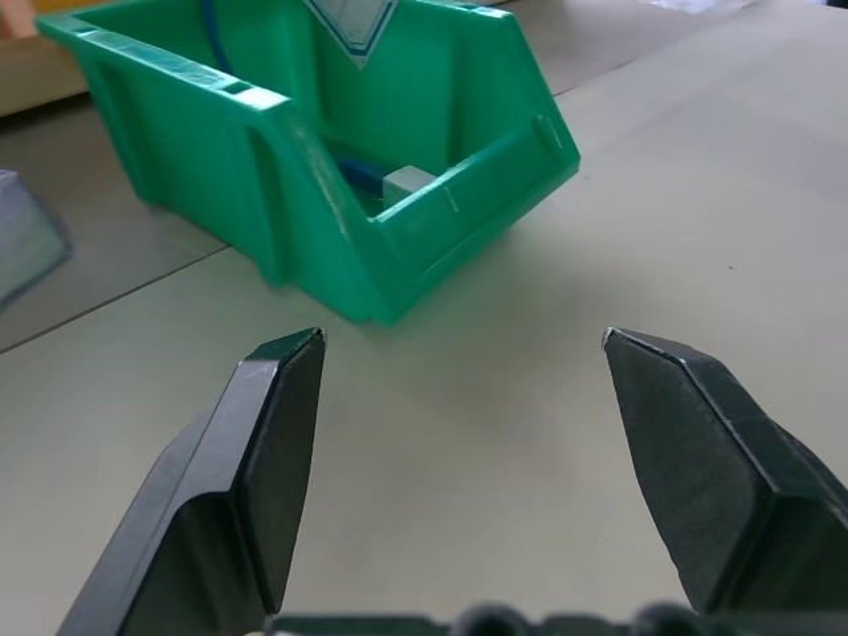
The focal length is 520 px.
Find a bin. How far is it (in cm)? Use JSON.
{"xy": [265, 131], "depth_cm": 14.8}
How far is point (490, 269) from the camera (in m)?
0.221
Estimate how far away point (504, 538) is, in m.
0.136
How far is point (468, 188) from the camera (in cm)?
18.9
